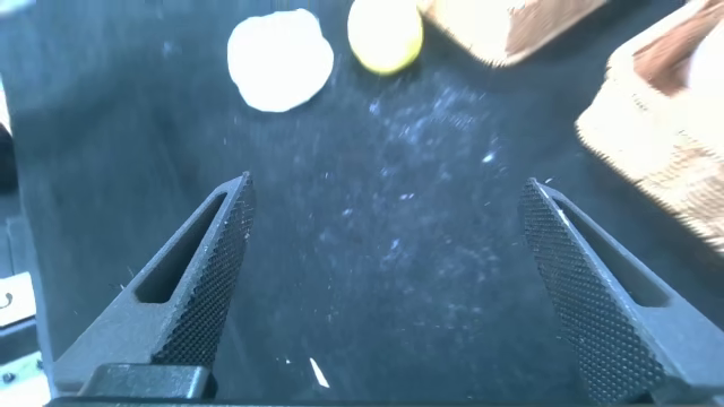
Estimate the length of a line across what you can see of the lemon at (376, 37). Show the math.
True size ≈ 6.9 cm
Edge pixels: (348, 37), (422, 37)
Apparent size = 422 - 348 = 74 px
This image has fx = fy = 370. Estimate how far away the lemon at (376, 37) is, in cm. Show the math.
Distance from the camera = focal length * true size / apparent size = 370 * 6.9 / 74 = 34.5 cm
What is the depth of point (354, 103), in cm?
35.7
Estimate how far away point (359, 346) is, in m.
0.261
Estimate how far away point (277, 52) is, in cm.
39.8
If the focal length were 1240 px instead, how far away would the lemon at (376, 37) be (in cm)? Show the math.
Distance from the camera = focal length * true size / apparent size = 1240 * 6.9 / 74 = 115.6 cm
